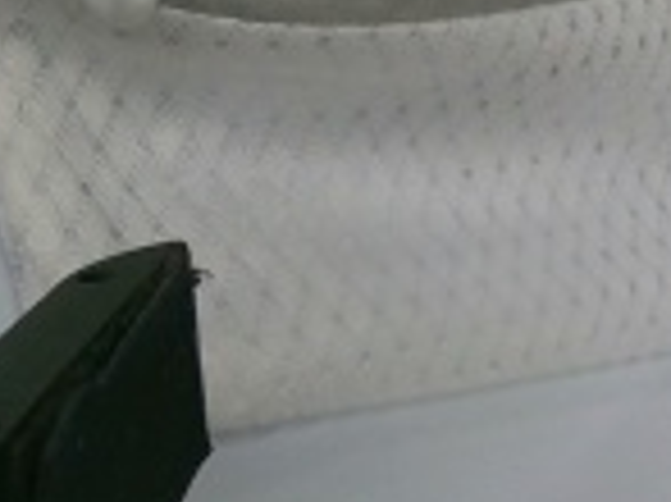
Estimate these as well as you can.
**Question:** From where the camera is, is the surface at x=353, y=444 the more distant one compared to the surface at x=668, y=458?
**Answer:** no

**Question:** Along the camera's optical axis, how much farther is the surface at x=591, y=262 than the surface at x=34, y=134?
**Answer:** 3.4 cm

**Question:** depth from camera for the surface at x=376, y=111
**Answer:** 16.1 cm

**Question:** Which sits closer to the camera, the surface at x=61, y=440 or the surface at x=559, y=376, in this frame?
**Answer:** the surface at x=61, y=440

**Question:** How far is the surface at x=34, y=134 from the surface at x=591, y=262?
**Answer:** 9.4 cm

